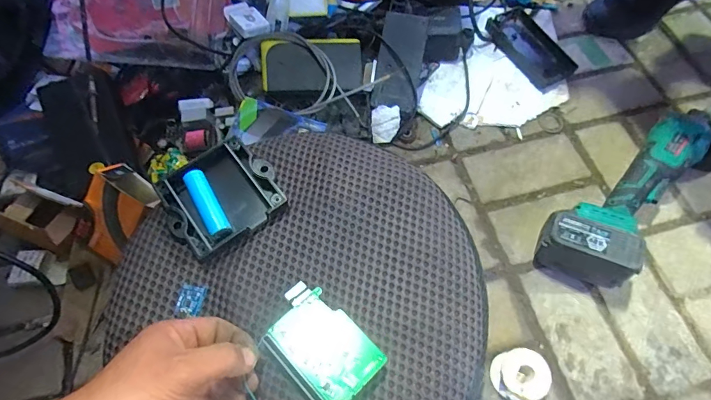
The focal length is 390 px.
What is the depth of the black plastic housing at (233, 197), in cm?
35.7
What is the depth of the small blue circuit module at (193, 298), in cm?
32.8
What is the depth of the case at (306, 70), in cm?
63.4
